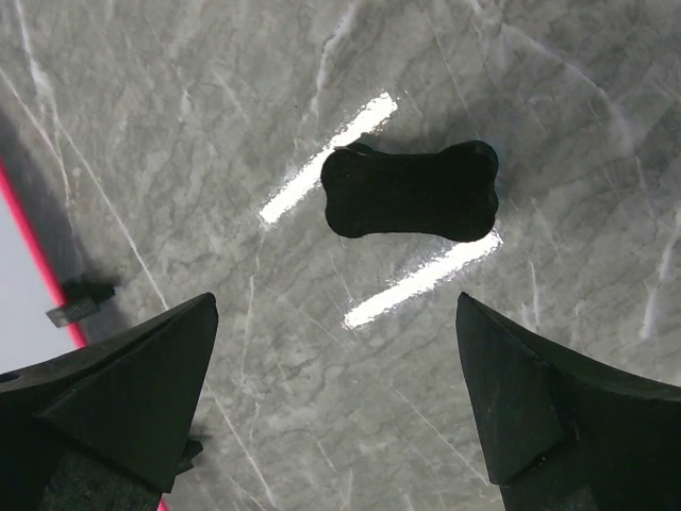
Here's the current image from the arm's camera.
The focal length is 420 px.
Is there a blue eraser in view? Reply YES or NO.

NO

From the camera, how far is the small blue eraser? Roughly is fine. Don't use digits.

small blue eraser not visible

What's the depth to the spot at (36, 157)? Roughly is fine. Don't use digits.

two hundred seventy-one millimetres

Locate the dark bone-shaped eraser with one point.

(410, 192)

